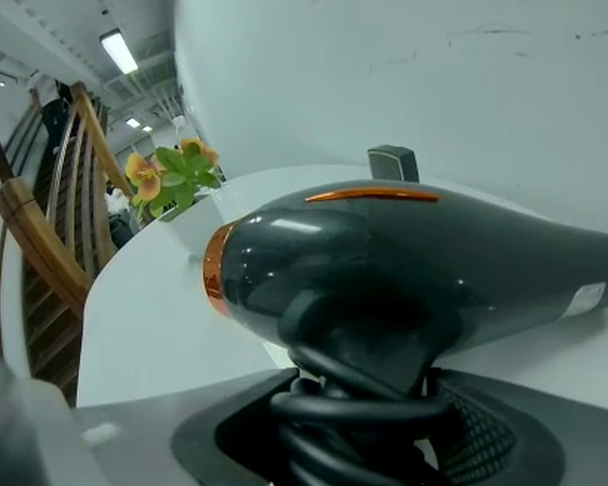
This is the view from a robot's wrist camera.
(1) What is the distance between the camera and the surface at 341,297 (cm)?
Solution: 9 cm.
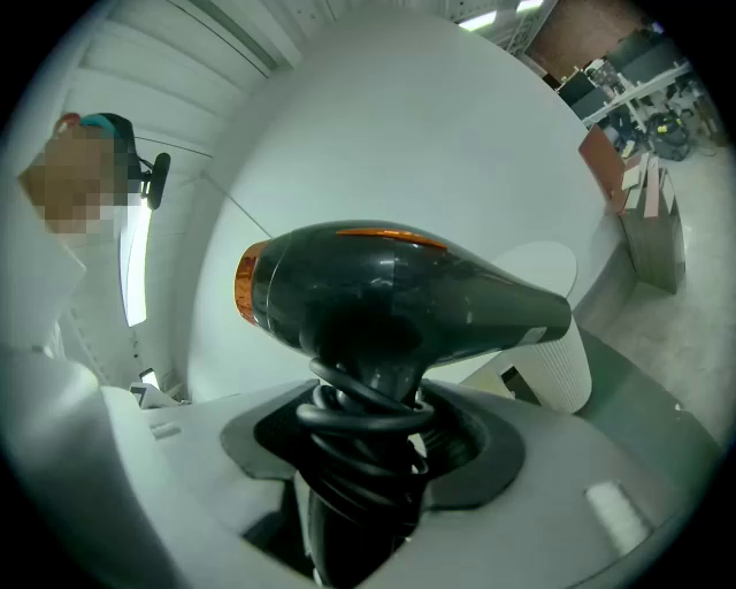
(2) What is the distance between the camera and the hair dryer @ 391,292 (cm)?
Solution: 7 cm.
